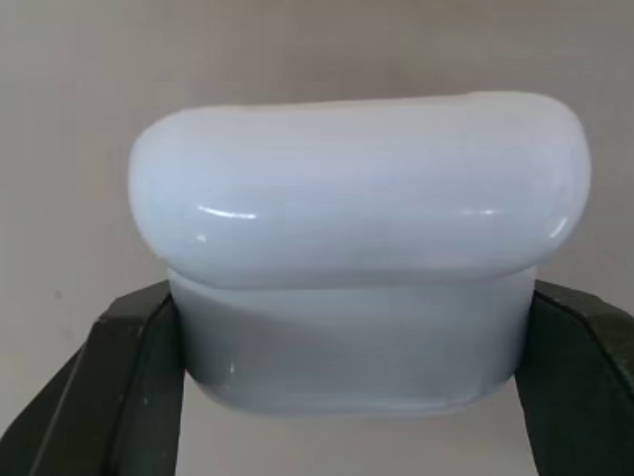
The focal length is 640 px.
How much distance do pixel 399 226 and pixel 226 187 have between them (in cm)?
1.9

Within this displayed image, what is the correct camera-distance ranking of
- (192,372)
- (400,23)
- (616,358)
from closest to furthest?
(616,358), (192,372), (400,23)

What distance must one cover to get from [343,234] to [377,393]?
0.093 ft

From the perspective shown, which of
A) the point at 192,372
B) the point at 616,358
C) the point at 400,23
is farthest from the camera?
the point at 400,23

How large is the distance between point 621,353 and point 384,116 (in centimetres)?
3.7

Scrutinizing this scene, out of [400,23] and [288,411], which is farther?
[400,23]

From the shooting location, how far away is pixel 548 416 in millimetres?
82

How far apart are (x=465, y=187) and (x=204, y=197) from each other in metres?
0.028

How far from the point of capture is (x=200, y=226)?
0.234ft

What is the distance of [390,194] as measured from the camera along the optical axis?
70 mm

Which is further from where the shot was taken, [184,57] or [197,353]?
[184,57]

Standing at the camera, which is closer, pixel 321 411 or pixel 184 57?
pixel 321 411

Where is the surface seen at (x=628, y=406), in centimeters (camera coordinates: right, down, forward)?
(3.2, 1.8, 6.7)

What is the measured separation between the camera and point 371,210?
0.230ft

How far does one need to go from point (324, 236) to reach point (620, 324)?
36 millimetres

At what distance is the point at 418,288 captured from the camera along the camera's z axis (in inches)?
3.17

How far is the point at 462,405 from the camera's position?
0.291 feet

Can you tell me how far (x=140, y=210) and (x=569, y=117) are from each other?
5.0cm

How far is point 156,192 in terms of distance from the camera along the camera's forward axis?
0.073 metres

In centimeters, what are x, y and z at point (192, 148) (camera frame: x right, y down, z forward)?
(-1.4, -1.0, 7.3)

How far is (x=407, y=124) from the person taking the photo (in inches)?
2.91

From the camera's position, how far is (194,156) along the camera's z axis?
0.238ft

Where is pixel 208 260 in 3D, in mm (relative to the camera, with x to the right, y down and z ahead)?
(-12, 3, 73)
